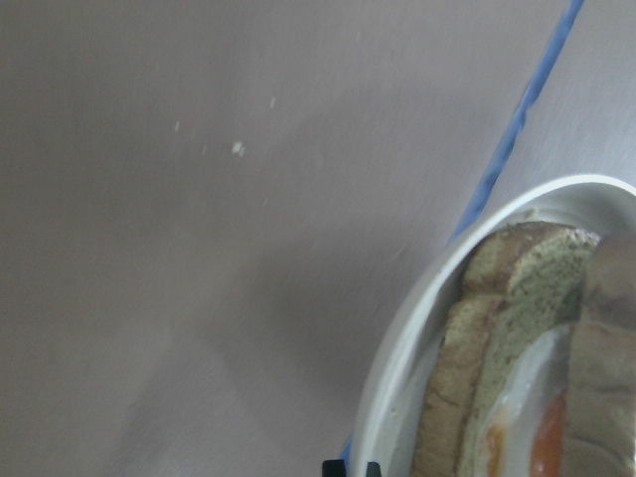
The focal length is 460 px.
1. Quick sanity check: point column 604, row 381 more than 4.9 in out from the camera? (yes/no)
yes
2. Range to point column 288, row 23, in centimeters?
18.3 cm, roughly.
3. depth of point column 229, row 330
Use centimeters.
It's about 18.9 cm away.
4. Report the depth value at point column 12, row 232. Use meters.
Close to 0.157 m.
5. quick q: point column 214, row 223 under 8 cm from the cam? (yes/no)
no
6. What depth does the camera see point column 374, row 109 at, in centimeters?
Roughly 20.2 cm from the viewpoint.
